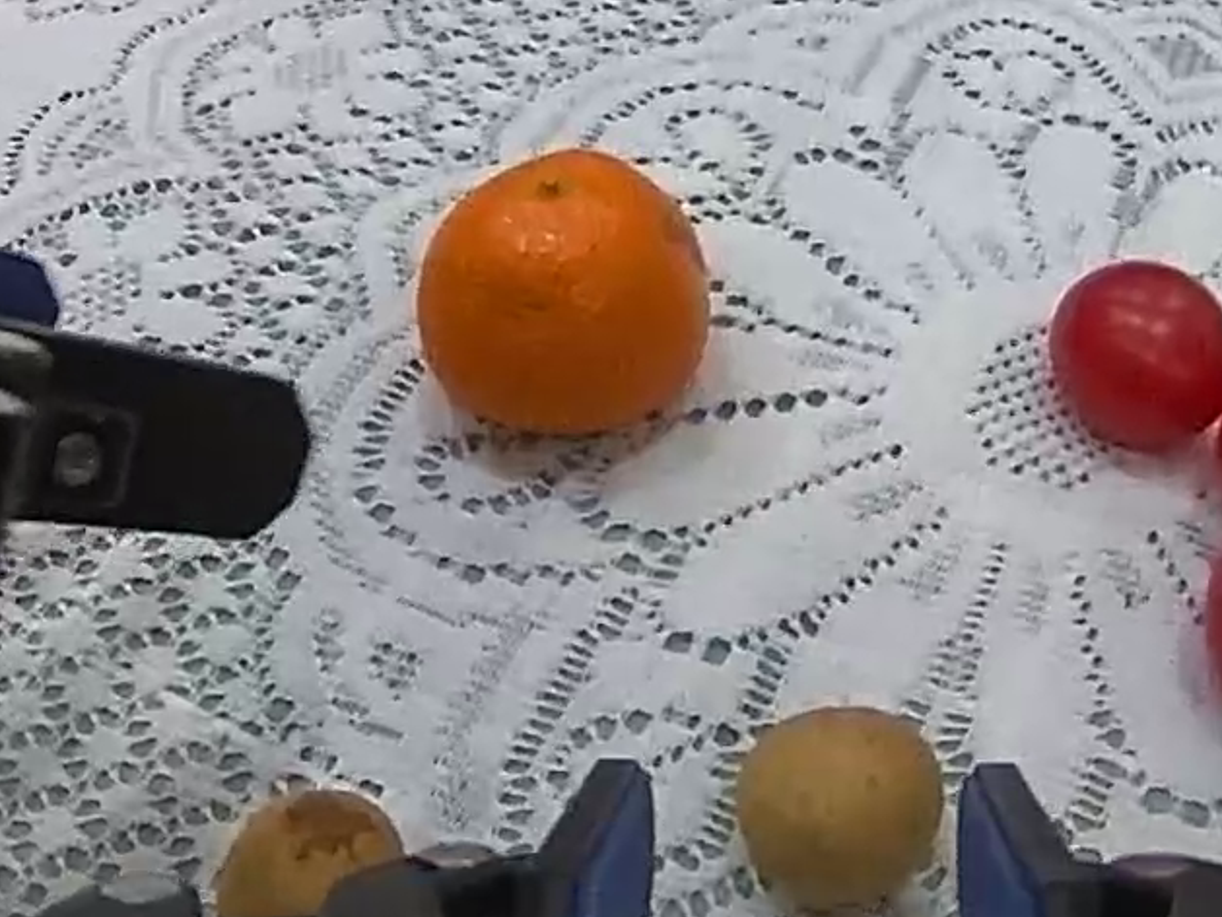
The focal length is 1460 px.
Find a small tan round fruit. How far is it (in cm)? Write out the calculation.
Location: (836, 795)
Endpoints: (839, 708), (839, 910)
Apparent size = 910 - 708 = 202 px
Real size ≈ 2.6 cm
Depth = focal length × real size / apparent size = 1460 × 2.6 / 202 = 18.8 cm
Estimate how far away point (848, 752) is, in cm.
18.0
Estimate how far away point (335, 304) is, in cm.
25.7
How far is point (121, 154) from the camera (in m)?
0.281
